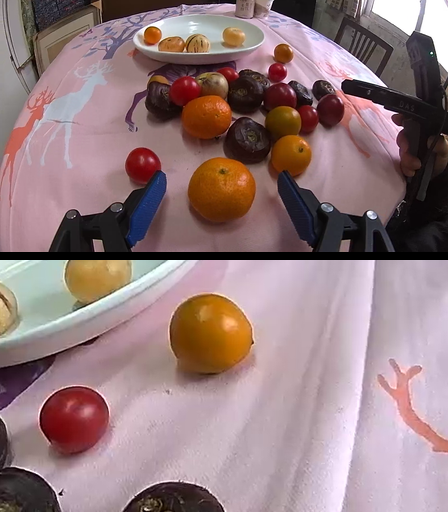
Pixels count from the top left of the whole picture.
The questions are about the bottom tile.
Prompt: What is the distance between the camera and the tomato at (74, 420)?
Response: That's 8 in.

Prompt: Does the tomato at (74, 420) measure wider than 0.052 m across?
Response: No.

